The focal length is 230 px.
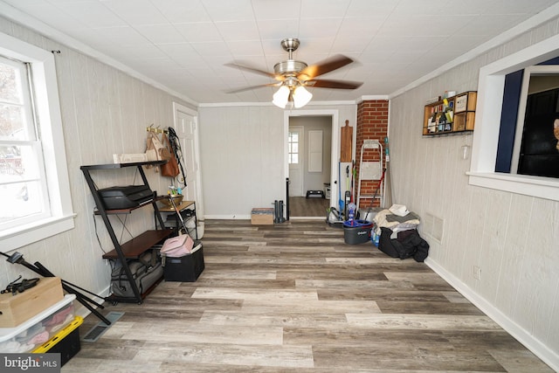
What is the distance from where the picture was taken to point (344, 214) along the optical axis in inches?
176

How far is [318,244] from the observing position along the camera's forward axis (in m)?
3.58

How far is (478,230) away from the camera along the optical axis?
2.18 meters

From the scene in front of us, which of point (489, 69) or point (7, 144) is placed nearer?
point (7, 144)

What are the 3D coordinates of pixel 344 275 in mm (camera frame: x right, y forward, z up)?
(759, 2654, -1040)

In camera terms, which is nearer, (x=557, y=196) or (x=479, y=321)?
(x=557, y=196)

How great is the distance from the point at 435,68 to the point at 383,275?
2.51 metres

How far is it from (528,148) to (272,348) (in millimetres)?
3927

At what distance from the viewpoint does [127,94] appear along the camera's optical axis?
2.64m

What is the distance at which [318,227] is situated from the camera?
437 cm

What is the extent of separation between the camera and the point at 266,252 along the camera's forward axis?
10.9ft

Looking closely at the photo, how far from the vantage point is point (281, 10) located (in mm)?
1556

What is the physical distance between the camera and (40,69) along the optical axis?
173 centimetres

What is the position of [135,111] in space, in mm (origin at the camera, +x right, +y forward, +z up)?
(-1764, 2793, 922)

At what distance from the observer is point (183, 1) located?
1.46m

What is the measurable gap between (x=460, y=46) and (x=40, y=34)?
354 cm

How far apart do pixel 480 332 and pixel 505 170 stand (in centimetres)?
153

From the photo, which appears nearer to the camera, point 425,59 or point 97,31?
point 97,31

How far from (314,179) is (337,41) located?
17.8 ft

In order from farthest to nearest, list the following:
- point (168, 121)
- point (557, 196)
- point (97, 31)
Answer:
point (168, 121) > point (97, 31) > point (557, 196)

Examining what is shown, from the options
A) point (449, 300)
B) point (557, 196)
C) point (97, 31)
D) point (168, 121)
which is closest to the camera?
point (557, 196)

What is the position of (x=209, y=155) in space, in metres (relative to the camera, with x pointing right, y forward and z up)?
(-1.48, 4.80, 0.64)

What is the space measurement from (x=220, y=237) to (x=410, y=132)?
345 centimetres
